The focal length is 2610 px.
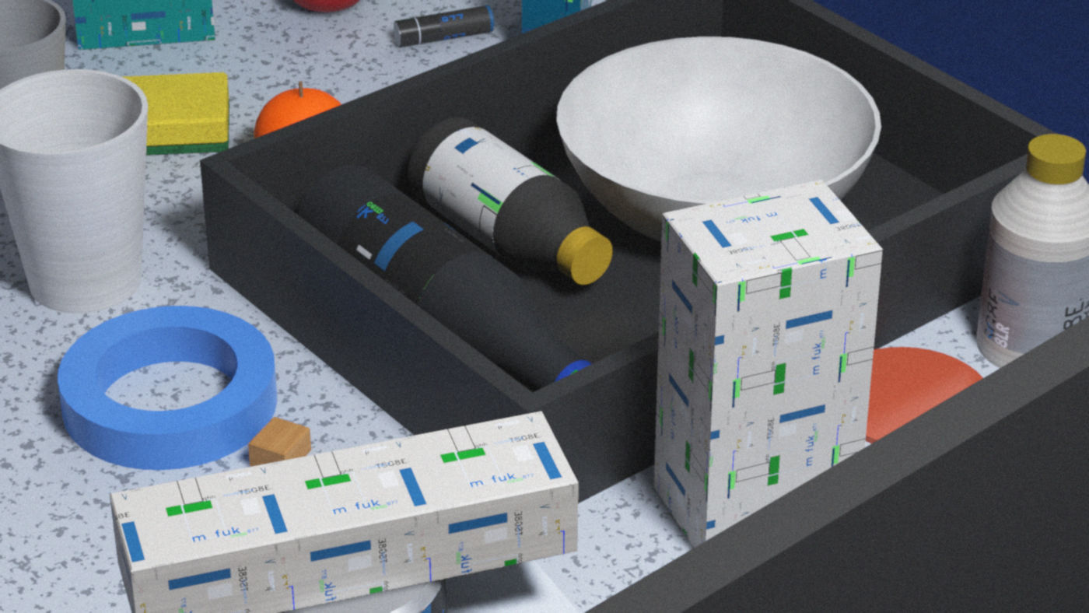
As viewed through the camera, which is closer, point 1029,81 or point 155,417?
point 155,417

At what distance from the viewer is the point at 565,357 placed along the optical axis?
1.37 meters

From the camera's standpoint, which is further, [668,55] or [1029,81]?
[1029,81]

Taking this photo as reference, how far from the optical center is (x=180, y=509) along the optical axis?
3.430 feet

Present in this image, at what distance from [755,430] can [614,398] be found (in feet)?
0.29

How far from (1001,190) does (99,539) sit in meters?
0.53

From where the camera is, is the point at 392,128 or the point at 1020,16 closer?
the point at 392,128

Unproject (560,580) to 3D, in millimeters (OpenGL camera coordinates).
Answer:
(8, -136, -1296)

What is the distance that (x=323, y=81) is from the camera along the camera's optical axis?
169.7cm

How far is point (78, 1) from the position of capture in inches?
67.28

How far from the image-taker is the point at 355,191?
1473 millimetres

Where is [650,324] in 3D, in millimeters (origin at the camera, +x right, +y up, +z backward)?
(60, -10, -1469)

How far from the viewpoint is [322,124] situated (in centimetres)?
150.9

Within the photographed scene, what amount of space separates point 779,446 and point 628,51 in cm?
38.7

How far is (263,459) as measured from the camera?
53.61 inches

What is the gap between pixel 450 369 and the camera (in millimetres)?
1333

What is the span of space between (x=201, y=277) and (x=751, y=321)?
1.353 feet

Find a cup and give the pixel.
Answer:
(77, 190)
